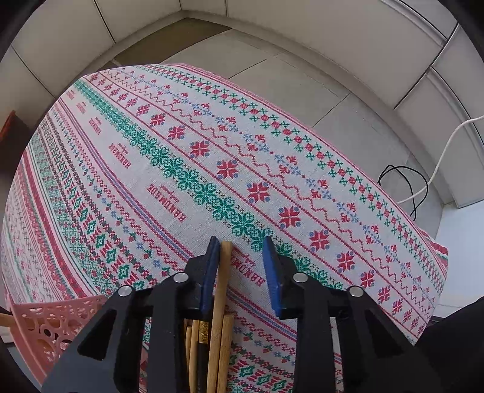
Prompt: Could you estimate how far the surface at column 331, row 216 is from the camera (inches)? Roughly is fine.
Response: 5 in

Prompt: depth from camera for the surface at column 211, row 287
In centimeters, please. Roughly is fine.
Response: 8 cm

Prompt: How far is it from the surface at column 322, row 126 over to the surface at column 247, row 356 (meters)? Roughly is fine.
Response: 0.52 m

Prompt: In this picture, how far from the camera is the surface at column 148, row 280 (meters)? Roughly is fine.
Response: 0.12 m

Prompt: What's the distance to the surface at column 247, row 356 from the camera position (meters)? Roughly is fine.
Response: 0.10 m

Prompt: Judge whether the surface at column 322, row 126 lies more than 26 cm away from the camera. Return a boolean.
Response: true

